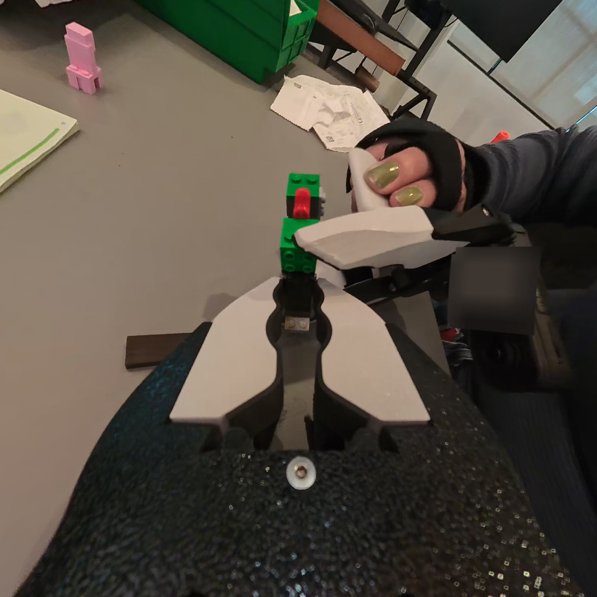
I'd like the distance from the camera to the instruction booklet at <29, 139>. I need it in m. 0.173 m
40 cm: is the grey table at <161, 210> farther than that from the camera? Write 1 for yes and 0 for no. 0
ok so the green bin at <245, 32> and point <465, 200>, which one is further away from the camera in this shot the green bin at <245, 32>
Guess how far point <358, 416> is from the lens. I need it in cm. 6.5 cm
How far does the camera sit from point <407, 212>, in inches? 4.0 in
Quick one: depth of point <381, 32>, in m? 0.606 m
